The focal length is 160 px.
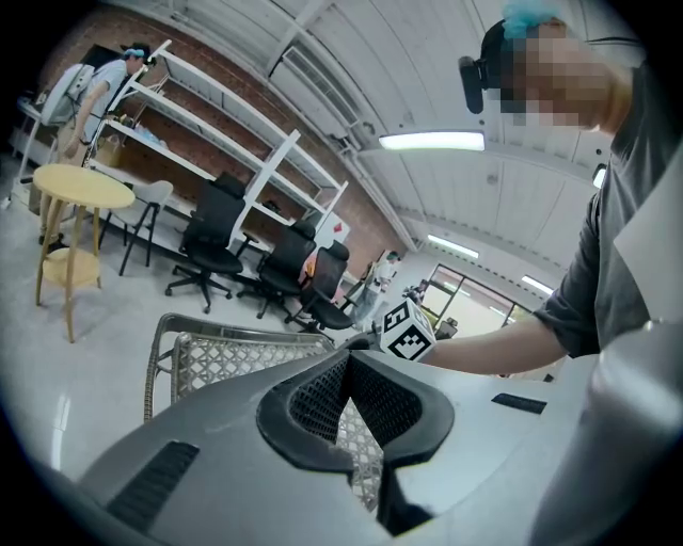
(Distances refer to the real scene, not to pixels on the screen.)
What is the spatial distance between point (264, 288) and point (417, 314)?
2211 millimetres

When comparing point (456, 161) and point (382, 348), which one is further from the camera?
point (456, 161)

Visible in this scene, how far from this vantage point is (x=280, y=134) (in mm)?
1432

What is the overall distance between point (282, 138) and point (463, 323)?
18.599 feet

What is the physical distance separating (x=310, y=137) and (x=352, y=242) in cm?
230.4

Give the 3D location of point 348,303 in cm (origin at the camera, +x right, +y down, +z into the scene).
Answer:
(3.7, 37.1, 192.2)

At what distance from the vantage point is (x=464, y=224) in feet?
9.041

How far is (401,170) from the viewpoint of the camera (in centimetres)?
249.9

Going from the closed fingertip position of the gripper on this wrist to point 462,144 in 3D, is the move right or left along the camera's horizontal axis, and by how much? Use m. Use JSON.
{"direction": "right", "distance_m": 1.088}

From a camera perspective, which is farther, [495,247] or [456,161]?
[495,247]

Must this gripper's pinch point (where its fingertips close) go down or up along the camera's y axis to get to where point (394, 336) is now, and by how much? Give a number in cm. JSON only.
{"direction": "down", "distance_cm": 3.6}

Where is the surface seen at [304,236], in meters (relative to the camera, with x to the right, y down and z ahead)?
(-0.535, -0.480, 2.060)

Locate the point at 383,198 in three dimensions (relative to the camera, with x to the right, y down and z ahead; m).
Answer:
(0.797, -1.543, 3.156)

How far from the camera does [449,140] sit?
1.122m

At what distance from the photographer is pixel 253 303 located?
5.637ft

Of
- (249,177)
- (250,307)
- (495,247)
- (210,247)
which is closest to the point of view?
(210,247)

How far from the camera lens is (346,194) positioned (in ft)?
10.057

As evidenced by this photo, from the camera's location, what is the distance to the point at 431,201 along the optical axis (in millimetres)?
2822

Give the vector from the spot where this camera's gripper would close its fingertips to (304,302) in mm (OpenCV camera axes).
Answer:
(-417, 246, 1474)

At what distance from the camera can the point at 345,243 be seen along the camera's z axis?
3592mm

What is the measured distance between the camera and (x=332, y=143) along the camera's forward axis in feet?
7.430

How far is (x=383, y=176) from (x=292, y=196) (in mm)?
1920

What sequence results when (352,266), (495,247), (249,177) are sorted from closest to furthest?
(249,177)
(495,247)
(352,266)

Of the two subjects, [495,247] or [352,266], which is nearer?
[495,247]

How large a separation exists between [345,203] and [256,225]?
175.9cm

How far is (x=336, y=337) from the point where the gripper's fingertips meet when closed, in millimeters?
2273

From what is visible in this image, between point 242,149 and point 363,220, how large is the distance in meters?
2.794
